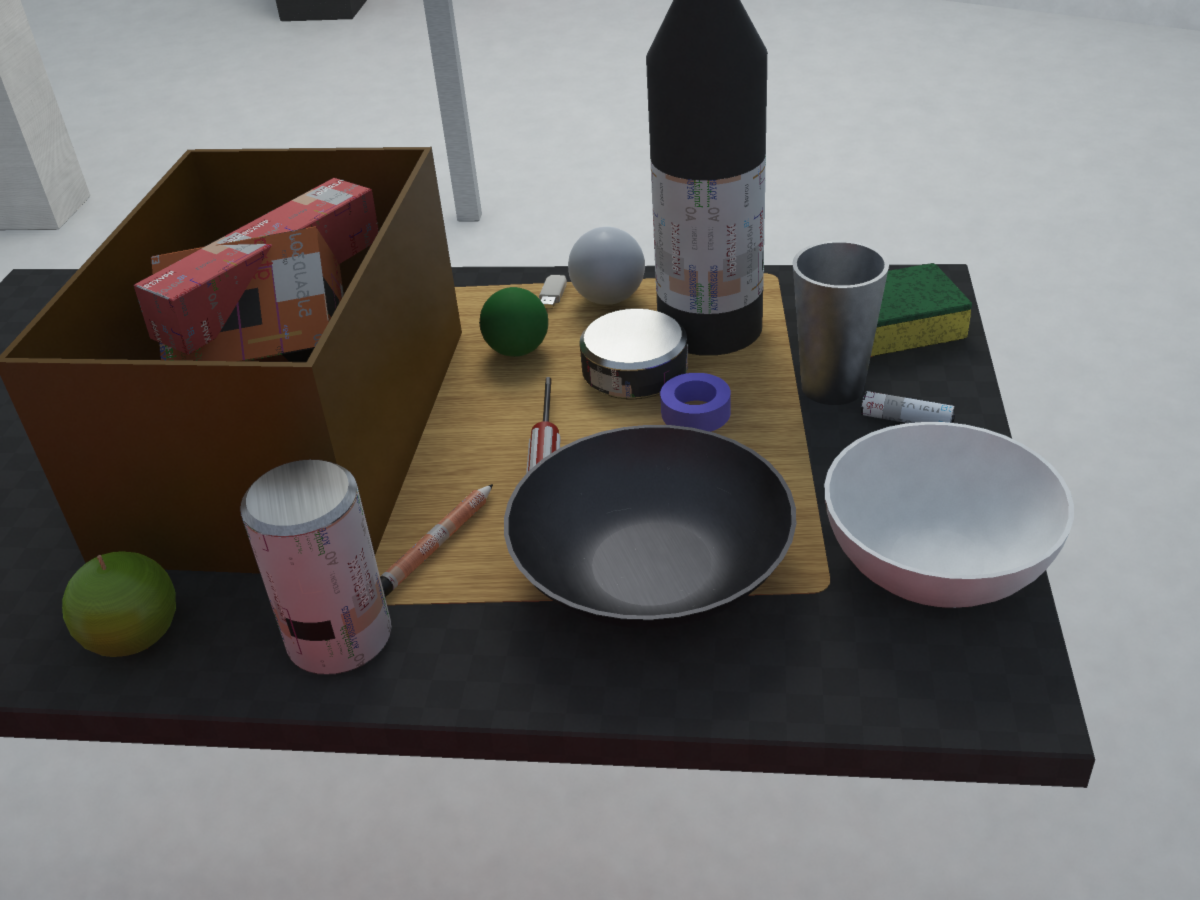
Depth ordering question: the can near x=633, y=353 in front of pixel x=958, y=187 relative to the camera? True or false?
true
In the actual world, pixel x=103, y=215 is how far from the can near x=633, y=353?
2.087m
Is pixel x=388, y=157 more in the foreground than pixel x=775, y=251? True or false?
true
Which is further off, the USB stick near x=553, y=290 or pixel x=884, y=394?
the USB stick near x=553, y=290
